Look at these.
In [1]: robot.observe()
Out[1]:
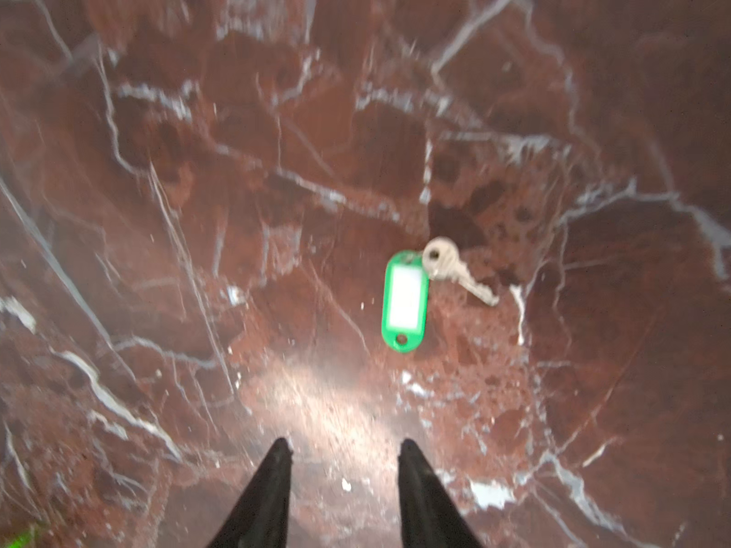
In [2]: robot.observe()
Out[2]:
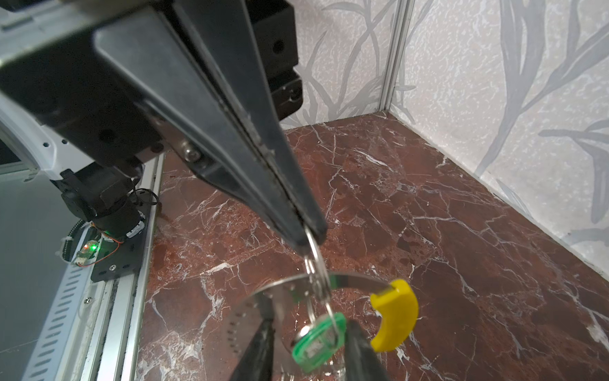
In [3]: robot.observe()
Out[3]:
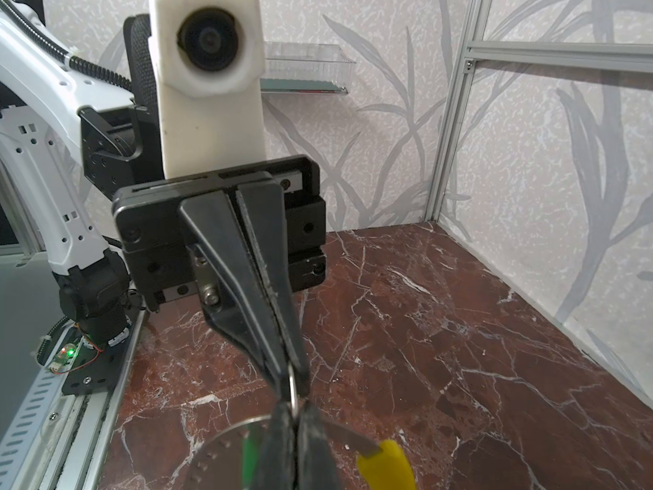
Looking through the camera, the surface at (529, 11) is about 616 mm away.
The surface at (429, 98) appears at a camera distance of 791 mm.
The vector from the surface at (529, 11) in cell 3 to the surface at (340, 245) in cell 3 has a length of 553 mm.
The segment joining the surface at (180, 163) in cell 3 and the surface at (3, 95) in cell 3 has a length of 332 mm.
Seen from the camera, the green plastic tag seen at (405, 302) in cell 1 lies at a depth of 157 mm.
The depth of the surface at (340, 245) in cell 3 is 772 mm.
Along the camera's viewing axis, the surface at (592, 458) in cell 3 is 420 mm out.
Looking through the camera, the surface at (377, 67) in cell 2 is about 772 mm away.
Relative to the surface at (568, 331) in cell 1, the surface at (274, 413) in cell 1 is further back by 30 mm.
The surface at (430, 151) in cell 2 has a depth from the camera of 633 mm.
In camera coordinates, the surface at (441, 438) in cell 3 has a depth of 419 mm.
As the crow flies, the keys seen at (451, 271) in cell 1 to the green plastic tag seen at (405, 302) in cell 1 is 27 mm.
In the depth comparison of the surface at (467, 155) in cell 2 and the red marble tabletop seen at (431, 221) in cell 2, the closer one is the red marble tabletop seen at (431, 221) in cell 2.
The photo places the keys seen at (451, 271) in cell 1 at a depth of 157 mm.
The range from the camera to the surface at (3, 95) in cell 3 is 295 mm.
